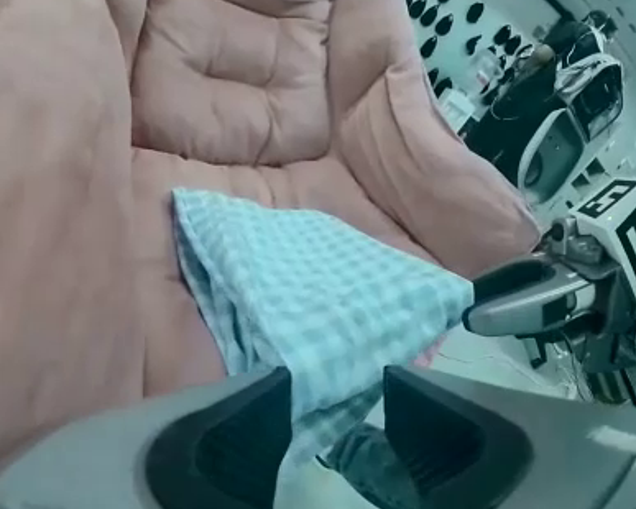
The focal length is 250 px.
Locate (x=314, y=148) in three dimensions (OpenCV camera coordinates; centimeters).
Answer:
(-0.7, -20.1, 44.7)

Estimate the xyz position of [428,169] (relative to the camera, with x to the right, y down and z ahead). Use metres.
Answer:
(0.168, -0.130, 0.347)

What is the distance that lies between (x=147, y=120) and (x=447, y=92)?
2.713 m

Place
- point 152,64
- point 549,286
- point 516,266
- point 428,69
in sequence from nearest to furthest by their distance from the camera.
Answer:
point 549,286, point 516,266, point 152,64, point 428,69

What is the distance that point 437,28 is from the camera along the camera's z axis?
1976 millimetres

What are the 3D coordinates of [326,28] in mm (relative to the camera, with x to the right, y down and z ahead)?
(11, -460, 398)

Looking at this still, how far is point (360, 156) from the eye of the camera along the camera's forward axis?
42.1 centimetres

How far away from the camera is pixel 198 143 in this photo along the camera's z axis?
32.8 cm

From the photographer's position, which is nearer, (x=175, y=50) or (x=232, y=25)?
(x=175, y=50)

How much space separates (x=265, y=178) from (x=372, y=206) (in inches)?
7.37

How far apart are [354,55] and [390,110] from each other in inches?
5.85

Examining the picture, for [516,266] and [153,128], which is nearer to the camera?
[516,266]

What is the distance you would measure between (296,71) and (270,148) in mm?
158

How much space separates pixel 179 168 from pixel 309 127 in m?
0.246

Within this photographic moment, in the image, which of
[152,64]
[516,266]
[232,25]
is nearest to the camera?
[516,266]

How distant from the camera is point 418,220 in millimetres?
368

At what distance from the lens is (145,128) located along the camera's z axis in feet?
0.858

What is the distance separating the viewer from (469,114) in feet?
6.620

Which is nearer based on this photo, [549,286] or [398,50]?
[549,286]

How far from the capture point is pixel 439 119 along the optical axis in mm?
379

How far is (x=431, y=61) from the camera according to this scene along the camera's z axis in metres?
2.239

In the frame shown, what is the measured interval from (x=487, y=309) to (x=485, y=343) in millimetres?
1267

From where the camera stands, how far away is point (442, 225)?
0.348m
